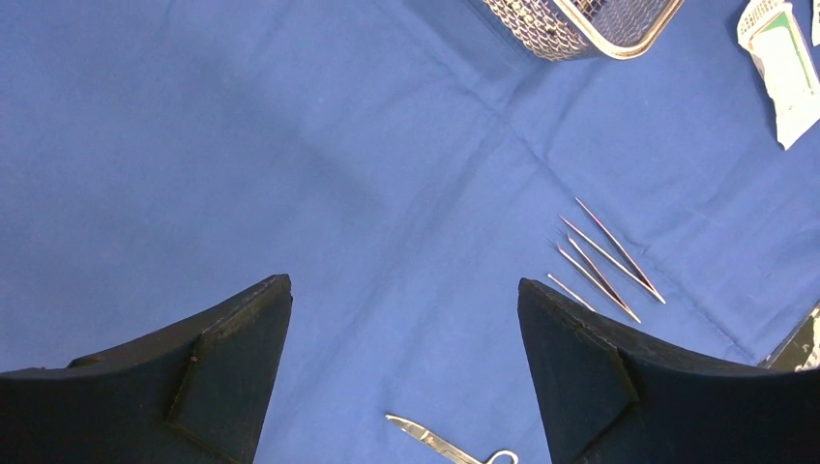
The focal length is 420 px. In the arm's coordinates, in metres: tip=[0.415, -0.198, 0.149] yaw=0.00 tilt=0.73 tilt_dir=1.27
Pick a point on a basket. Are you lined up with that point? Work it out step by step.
Basket: pixel (571, 29)
Where the gripper would land if lowered vertically: (354, 227)
Offset right in the image ≈ 0.107 m
Offset up in the image ≈ 0.111 m
Image right, in the arm's axes = (cos(yaw), sin(yaw)) = (cos(0.00), sin(0.00)) = (1.000, 0.000)
Image up, in the arm's axes = (-sin(yaw), cos(yaw)) = (0.000, 1.000)
Move = offset right × image right + offset up × image up = 0.107 × (1.000, 0.000) + 0.111 × (0.000, 1.000) = (0.107, 0.111) m
Goal = tip + move = (0.415, -0.198) + (0.107, 0.111) = (0.522, -0.087) m
Length of the move = √(0.107² + 0.111²) = 0.154 m
Lined up (within 0.02 m)? 0.154 ≥ 0.02, so no
